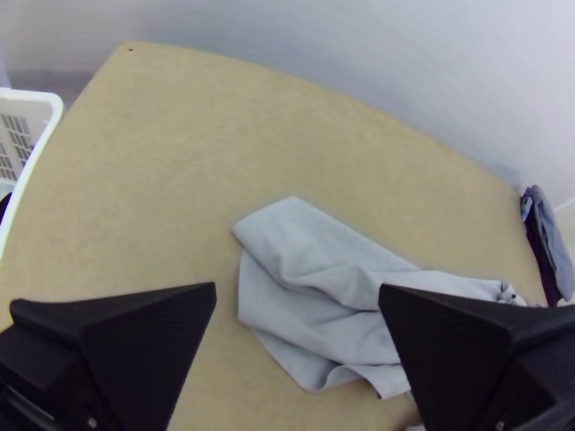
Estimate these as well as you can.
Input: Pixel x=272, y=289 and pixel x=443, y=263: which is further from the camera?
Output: pixel x=443, y=263
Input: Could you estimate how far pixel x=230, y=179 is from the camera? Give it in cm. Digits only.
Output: 28.0
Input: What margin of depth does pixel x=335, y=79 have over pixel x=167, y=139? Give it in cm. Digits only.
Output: 19.3
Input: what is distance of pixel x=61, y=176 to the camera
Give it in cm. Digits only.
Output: 21.2
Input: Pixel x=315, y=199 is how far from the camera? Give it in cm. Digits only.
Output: 30.6
